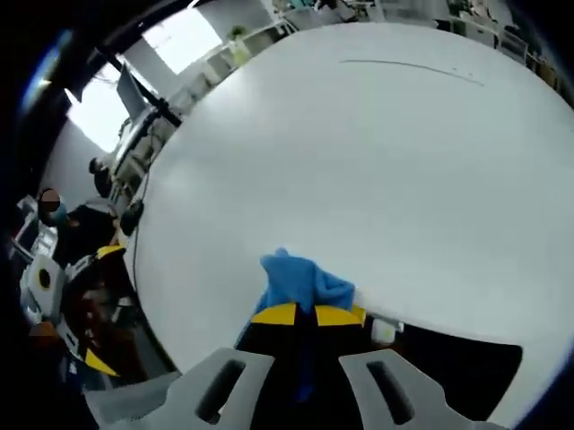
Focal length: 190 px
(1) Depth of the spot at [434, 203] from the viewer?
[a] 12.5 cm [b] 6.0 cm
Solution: a
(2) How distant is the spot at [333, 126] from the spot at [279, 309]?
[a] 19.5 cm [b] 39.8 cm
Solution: a
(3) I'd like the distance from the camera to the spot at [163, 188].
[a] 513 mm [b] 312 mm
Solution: b
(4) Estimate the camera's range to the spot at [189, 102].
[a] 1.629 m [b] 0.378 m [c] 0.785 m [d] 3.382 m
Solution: d
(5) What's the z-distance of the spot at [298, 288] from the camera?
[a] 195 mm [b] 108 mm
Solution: b
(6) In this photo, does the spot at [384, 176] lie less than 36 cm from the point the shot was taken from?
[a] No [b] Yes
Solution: b
